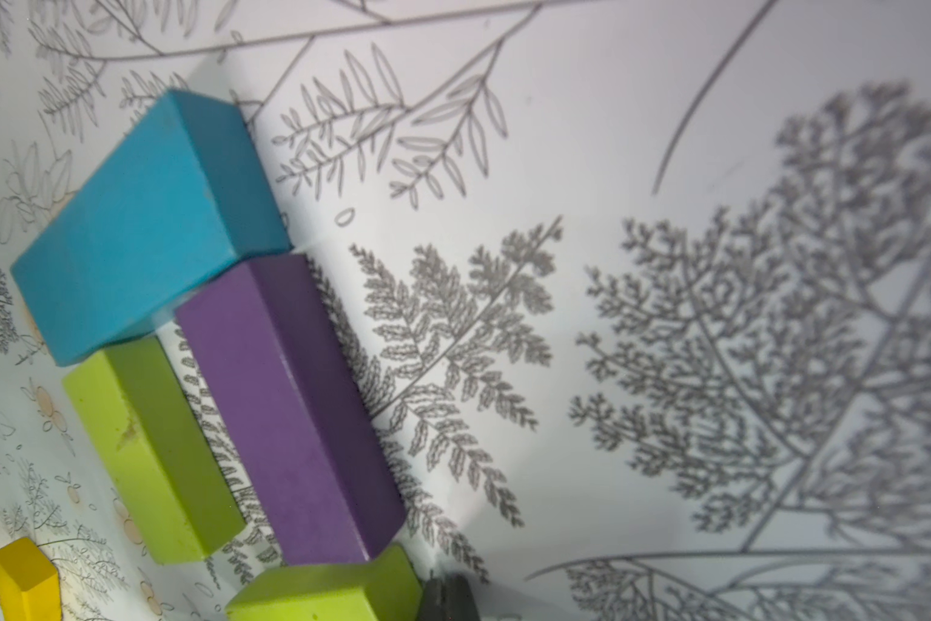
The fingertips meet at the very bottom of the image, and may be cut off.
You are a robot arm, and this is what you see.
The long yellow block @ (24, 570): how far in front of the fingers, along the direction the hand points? 0.080 m
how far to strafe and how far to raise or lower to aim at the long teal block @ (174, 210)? 0.052 m left, 0.078 m up
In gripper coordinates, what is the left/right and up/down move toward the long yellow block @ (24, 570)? 0.216 m left, 0.093 m down
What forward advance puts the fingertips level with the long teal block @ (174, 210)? 0.019 m
